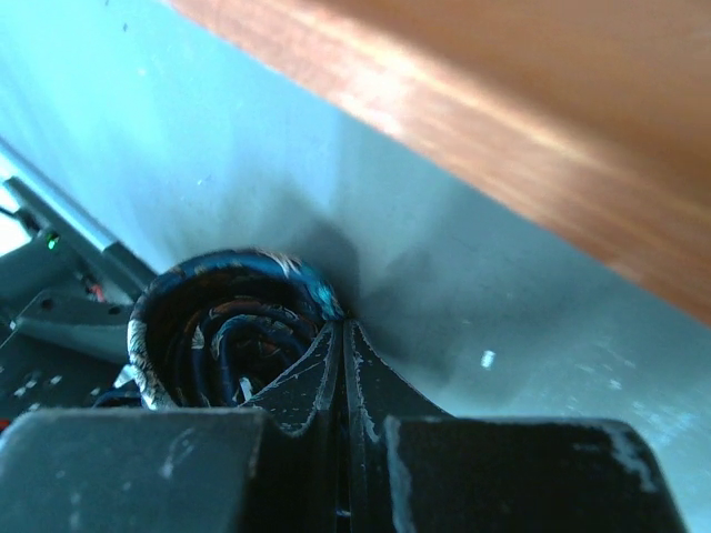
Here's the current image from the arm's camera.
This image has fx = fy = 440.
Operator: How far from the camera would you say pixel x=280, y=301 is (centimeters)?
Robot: 14.9
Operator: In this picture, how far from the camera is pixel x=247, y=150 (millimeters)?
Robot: 131
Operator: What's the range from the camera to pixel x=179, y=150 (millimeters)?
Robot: 159
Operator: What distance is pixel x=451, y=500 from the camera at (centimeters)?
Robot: 3.0
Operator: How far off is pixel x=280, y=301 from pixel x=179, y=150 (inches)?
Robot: 2.7
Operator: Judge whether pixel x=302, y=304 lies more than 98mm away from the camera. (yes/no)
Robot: Yes
